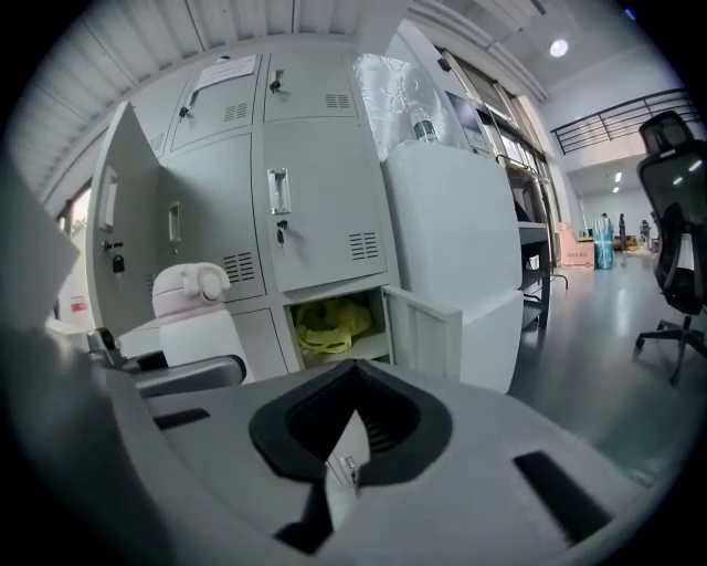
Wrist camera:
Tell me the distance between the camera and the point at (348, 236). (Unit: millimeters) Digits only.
375

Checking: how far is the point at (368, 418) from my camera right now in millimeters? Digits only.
87

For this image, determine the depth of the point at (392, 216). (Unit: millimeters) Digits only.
445

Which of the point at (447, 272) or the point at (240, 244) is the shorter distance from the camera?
point at (240, 244)

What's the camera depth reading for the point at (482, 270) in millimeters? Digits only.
421

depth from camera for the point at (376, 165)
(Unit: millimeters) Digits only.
382

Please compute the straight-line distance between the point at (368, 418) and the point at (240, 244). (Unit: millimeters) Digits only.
394

